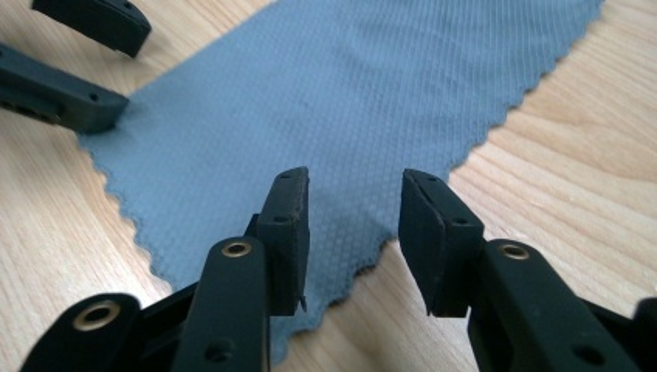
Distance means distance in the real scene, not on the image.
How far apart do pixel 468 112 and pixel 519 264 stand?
98 mm

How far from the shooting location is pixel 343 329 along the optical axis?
0.343 ft

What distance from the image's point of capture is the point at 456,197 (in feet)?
0.257

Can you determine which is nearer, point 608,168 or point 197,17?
point 608,168

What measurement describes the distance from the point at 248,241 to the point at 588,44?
192 mm

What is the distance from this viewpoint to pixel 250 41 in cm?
16.9

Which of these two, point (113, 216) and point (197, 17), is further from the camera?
point (197, 17)

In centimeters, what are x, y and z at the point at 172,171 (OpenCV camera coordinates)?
(-6.1, -0.6, 13.3)

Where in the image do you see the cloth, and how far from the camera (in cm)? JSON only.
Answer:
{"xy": [349, 93], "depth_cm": 15.1}

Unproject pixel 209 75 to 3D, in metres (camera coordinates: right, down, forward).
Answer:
(-0.056, -0.052, 0.158)

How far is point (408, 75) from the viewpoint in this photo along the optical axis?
6.15 inches

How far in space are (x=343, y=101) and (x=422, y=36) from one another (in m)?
0.059

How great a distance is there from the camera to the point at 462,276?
0.070 meters

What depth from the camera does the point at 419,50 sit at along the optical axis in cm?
16.4

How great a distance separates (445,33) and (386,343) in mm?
149

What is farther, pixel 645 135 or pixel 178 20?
pixel 178 20

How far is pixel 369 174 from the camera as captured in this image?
13.1cm

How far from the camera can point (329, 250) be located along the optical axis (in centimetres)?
11.7
